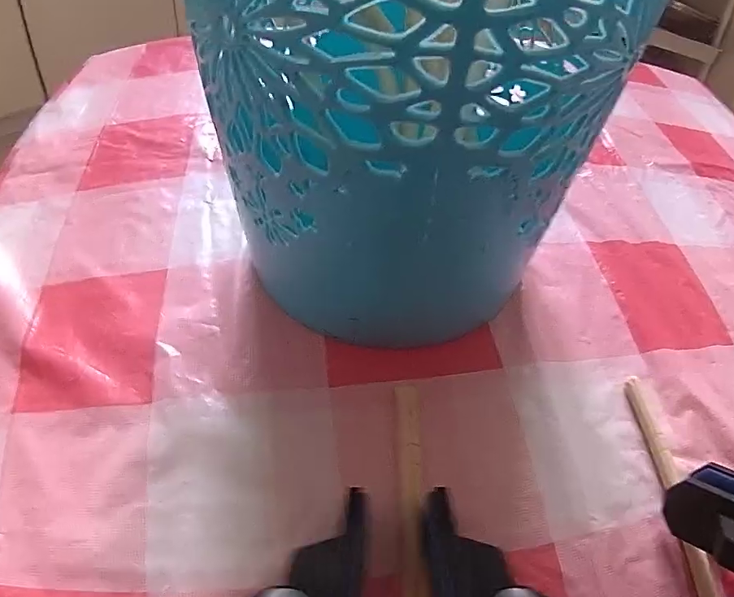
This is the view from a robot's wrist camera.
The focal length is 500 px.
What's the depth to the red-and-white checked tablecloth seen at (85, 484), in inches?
4.8 in.
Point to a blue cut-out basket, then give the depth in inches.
(394, 215), 4.3 in
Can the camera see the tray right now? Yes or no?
No.
